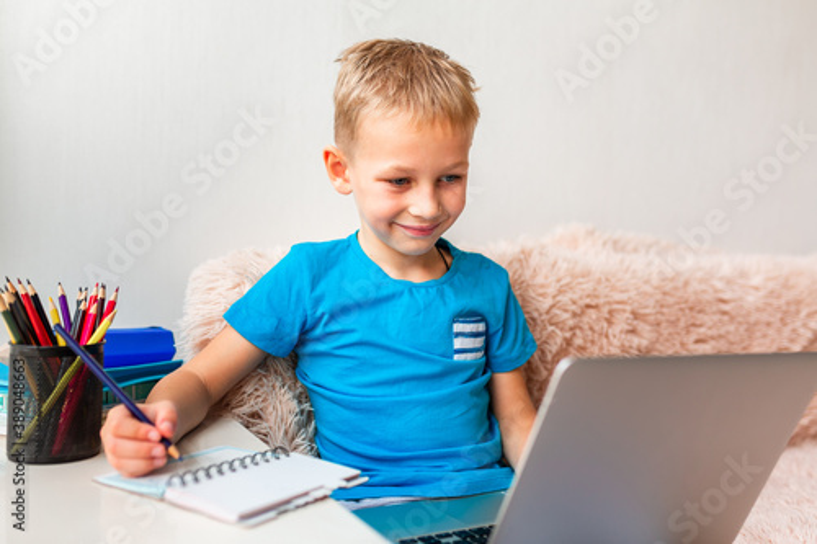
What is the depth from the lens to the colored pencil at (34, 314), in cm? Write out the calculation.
Edges: (19, 281), (47, 346)
Real span across the view: about 7.3 cm
Span in the image = sqrt((47 - 19)^2 + (346 - 281)^2) = 71 px
Focal length: about 730 px
Distance = focal length * real span / span in the image = 730 * 7.3 / 71 = 75.1 cm
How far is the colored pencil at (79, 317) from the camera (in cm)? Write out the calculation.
Edges: (84, 298), (75, 338)
Real span across the view: about 4.6 cm
Span in the image = sqrt((84 - 75)^2 + (338 - 298)^2) = 41 px
Distance = focal length * real span / span in the image = 730 * 4.6 / 41 = 81.9 cm
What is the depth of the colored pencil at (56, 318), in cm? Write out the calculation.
Edges: (51, 297), (60, 346)
Real span across the view: about 5.2 cm
Span in the image = sqrt((60 - 51)^2 + (346 - 297)^2) = 50 px
Distance = focal length * real span / span in the image = 730 * 5.2 / 50 = 75.9 cm
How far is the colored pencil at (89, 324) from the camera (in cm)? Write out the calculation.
Edges: (97, 299), (85, 344)
Real span across the view: about 5.1 cm
Span in the image = sqrt((97 - 85)^2 + (344 - 299)^2) = 47 px
Distance = focal length * real span / span in the image = 730 * 5.1 / 47 = 79.2 cm
